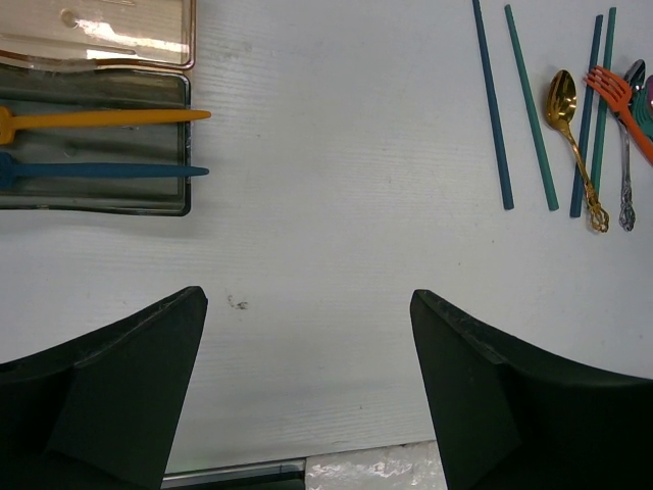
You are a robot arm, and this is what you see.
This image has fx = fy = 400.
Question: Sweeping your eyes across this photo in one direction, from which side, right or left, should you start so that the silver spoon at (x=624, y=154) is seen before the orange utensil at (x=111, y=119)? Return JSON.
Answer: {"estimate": "right"}

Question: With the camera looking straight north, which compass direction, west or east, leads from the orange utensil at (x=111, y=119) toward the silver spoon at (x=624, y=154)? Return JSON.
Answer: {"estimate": "east"}

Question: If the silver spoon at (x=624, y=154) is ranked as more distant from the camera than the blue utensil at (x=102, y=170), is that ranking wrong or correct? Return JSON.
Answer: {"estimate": "correct"}

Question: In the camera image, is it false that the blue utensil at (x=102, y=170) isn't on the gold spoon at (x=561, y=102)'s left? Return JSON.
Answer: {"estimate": "yes"}

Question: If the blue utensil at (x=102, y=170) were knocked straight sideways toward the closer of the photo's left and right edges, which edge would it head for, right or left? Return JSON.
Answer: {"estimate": "left"}

